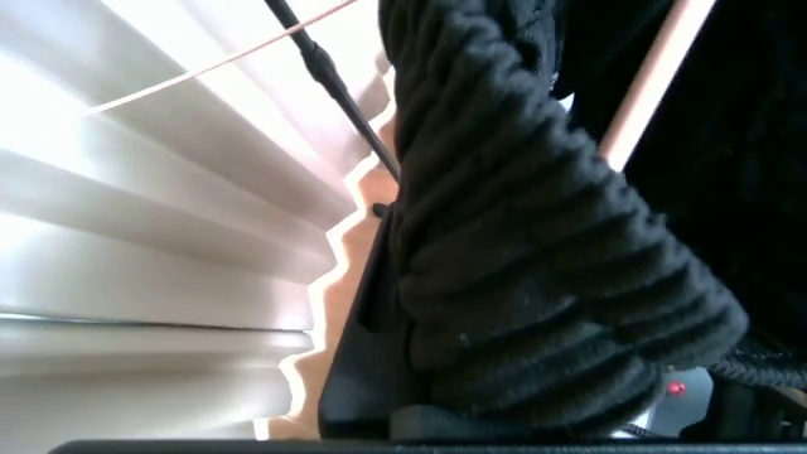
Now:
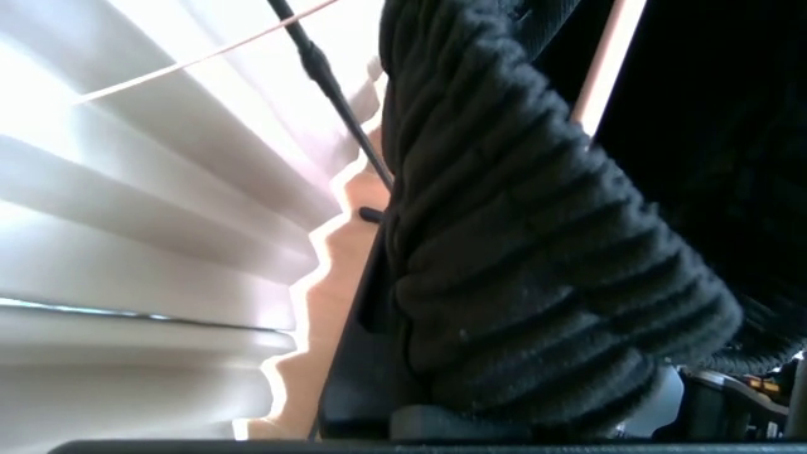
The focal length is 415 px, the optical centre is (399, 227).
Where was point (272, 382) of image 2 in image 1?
[291, 381]
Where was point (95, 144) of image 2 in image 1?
[103, 154]
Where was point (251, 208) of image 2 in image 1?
[264, 210]
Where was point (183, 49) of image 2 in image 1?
[188, 54]
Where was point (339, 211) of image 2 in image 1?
[355, 208]
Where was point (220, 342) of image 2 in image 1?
[232, 344]
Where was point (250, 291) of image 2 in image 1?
[265, 293]
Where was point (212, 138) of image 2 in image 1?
[221, 141]
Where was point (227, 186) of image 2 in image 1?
[239, 188]
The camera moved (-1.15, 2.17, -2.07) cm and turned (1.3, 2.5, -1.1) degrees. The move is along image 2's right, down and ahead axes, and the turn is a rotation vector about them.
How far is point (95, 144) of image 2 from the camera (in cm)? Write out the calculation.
Same point in image 1: (103, 154)
Lens distortion: small
Without the rotation = (103, 154) rotated by (-1.3, -2.5, 1.1) degrees = (77, 155)
Parallax in x = 77 − 95 = -18 px
Pixels from centre = 77 − 399 = -322 px
Depth = (focal length × move right − pixels from centre × move ahead) ÷ parallax = (415 × (-1.15) − (-322) × (-2.07)) ÷ (-18) = (-477.25 − 666.54) ÷ (-18) = -1143.79 ÷ (-18) = 63.5 cm
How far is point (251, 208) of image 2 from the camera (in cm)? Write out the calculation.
Same point in image 1: (264, 210)
Lens distortion: small
Without the rotation = (264, 210) rotated by (-1.3, -2.5, 1.1) degrees = (244, 216)
Parallax in y = 216 − 208 = 8 px, too small to triangulate
Depth ≈ 107.2 cm
